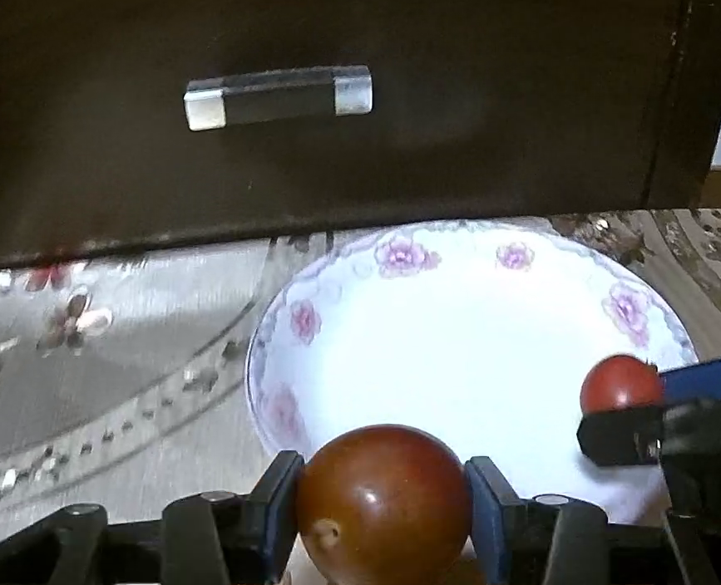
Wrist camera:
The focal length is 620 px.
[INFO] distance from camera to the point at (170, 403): 25.6 centimeters
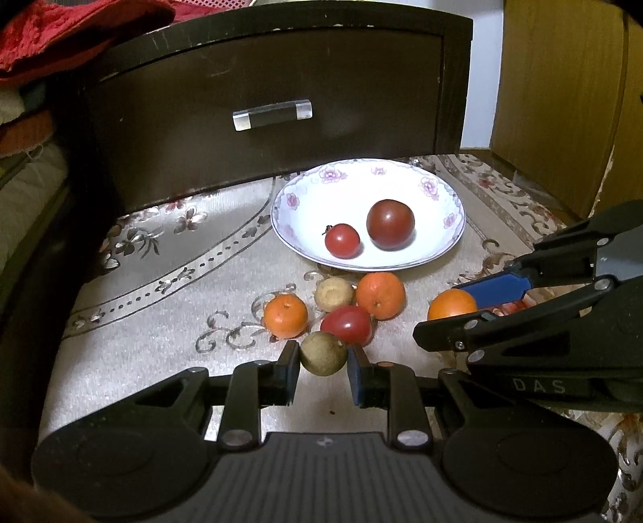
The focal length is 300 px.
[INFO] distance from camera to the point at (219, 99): 27.6 centimeters
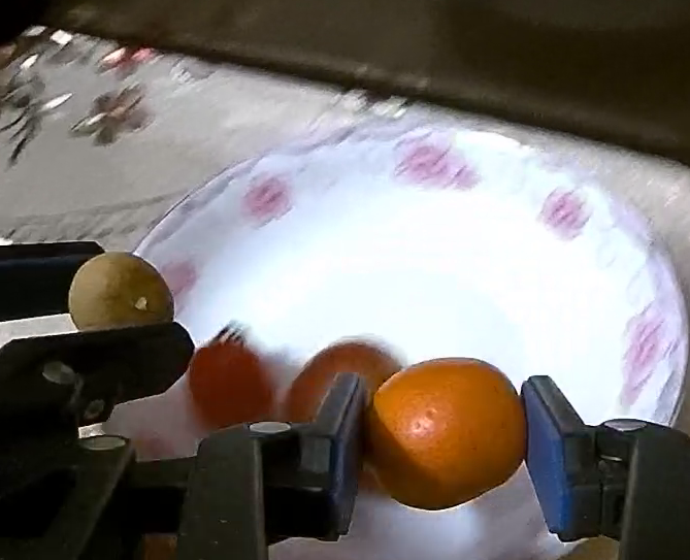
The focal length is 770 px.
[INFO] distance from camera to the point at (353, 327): 25.7 centimeters
